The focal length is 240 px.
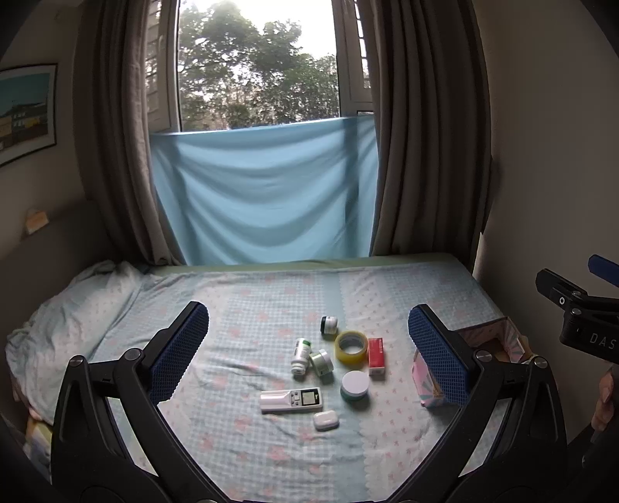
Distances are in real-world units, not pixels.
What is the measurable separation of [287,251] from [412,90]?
974 millimetres

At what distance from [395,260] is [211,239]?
95.5cm

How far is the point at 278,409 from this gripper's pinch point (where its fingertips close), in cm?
53.2

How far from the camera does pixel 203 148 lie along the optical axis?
1.038m

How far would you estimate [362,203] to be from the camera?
116.9cm

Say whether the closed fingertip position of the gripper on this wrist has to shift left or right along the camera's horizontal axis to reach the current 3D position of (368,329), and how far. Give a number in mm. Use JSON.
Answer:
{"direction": "right", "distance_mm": 191}

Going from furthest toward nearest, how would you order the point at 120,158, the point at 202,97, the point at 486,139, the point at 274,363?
the point at 202,97 → the point at 120,158 → the point at 486,139 → the point at 274,363

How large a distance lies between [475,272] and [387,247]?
1.760ft

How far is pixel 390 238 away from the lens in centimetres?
106.0

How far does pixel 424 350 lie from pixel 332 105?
111.0cm

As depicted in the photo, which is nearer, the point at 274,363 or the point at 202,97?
the point at 274,363

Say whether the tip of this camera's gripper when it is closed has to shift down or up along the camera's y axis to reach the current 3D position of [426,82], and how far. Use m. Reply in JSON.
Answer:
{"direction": "up", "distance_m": 0.626}

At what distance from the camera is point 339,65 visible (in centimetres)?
82.3

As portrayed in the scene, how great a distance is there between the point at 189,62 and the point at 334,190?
103.2 cm

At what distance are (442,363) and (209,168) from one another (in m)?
1.215

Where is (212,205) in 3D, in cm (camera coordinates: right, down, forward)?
(-50.1, -18.1, 115.9)

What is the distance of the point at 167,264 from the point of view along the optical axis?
1.132m

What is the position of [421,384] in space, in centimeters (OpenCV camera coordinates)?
(29.7, 37.9, 49.0)

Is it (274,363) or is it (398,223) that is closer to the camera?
(274,363)

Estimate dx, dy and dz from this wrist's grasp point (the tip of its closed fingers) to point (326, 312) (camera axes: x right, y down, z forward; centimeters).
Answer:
(6.3, 22.1, 68.1)

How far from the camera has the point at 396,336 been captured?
2.184 feet

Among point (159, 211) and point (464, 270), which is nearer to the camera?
point (464, 270)

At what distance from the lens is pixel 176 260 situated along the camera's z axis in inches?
45.86

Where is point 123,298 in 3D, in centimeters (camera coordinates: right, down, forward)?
(-83.1, 26.2, 80.8)

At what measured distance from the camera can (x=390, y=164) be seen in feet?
2.919

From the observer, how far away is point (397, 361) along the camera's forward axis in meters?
0.582

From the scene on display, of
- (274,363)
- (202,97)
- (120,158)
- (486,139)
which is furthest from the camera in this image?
(202,97)
